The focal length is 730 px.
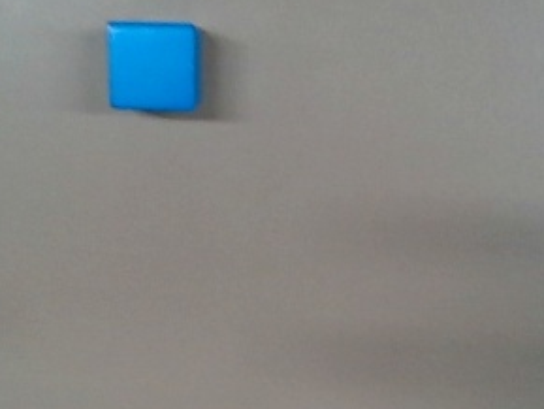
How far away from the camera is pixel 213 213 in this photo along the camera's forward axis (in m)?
0.494

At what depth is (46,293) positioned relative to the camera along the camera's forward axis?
1.654 ft

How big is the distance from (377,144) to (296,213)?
70 mm

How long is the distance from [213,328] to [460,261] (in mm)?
177

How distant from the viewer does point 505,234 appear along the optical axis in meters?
0.497

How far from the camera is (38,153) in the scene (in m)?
0.485

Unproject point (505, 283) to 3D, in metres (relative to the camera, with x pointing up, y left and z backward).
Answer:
(-0.055, -0.161, -0.504)

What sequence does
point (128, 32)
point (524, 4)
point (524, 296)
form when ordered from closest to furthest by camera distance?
point (128, 32) → point (524, 4) → point (524, 296)

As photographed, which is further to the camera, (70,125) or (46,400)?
(46,400)

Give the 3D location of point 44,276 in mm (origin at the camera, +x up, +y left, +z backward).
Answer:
(-50, 159, -502)

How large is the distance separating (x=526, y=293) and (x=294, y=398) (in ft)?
0.589

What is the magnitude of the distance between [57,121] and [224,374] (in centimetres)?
20.9

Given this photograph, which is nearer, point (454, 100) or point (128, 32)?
point (128, 32)

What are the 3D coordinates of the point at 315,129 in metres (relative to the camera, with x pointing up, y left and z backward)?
(0.048, -0.028, -0.483)

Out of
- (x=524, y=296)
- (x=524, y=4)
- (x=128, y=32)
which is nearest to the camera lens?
(x=128, y=32)

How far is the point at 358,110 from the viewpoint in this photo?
481 millimetres

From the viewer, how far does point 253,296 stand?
505mm

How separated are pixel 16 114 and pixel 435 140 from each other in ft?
0.904

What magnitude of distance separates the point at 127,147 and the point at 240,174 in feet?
0.251

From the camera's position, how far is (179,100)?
1.433 feet

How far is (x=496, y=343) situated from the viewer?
51.3 centimetres

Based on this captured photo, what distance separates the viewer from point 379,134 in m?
0.484
